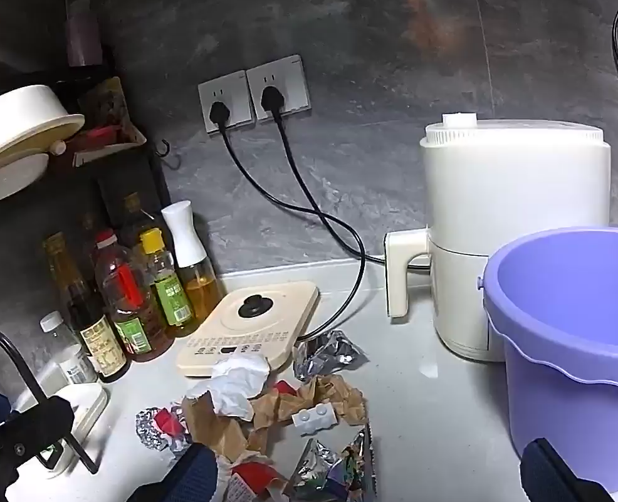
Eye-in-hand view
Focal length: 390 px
Straight-line distance, the white air fryer at pixel (512,223) to the empty purple bucket at pixel (612,348) in m?
0.191 m
how much farther is the white air fryer at pixel (512,223) compared to the empty purple bucket at pixel (612,348)
In m, please.
0.174 m
From the camera, how far is point (190,181) in m?
0.650 m
Is point (221,225) further away from the camera than point (200,91)? (Y/N)
Y
